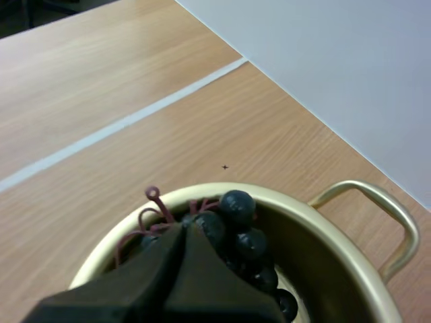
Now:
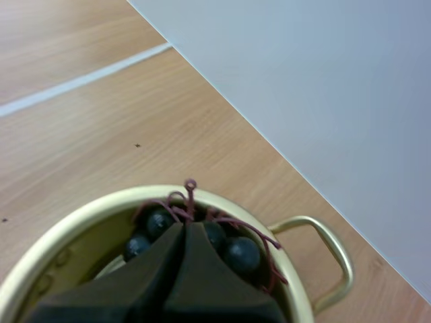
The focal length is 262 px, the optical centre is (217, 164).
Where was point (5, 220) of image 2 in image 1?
hidden
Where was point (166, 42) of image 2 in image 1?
[241, 57]
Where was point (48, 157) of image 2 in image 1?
[139, 182]
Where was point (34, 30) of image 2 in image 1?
[117, 58]
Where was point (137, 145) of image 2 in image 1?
[225, 167]
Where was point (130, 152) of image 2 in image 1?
[219, 174]
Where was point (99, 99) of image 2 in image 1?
[182, 120]
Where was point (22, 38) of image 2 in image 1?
[108, 66]
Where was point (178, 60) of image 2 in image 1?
[256, 75]
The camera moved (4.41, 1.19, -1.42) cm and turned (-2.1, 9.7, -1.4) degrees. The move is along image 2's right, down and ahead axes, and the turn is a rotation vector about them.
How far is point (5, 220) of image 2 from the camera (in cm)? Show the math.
In image 1: hidden, so can't triangulate
Depth by eye ≈ 20.3 cm
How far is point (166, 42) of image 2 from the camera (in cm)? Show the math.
In image 1: (241, 57)
Lens distortion: small
Corrected for the turn = (241, 57) rotated by (2.1, -9.7, 1.4) degrees = (199, 46)
Shift in x = 199 - 166 = 33 px
Pixels from centre = 199 - 217 = -18 px
Depth = (focal length * move right - pixels from centre * move ahead) / shift = (262 * 4.41 - (-18) * (-1.42)) / 33 = (1155.42 - 25.56) / 33 = 1129.86 / 33 = 34.2 cm
